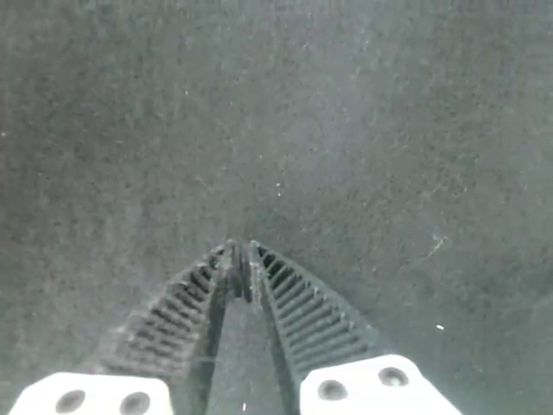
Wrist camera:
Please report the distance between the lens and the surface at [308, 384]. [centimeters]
7.4 cm.
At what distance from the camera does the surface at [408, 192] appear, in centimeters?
13.4 cm.
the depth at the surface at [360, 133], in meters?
0.130 m.
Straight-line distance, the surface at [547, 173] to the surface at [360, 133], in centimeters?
7.0 cm.
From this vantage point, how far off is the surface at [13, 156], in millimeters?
119 mm.
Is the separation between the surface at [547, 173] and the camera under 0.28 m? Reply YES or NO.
YES.
